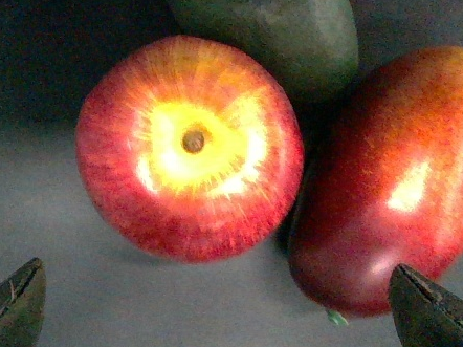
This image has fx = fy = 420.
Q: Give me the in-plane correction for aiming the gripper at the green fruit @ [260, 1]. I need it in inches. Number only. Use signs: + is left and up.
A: (-0.7, 2.1)
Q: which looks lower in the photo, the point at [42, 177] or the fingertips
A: the fingertips
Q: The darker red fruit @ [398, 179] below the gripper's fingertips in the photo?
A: no
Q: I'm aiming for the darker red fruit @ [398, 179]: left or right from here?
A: right
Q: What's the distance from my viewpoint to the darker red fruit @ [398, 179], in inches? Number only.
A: 5.6
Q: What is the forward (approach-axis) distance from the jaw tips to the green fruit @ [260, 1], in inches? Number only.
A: 2.9
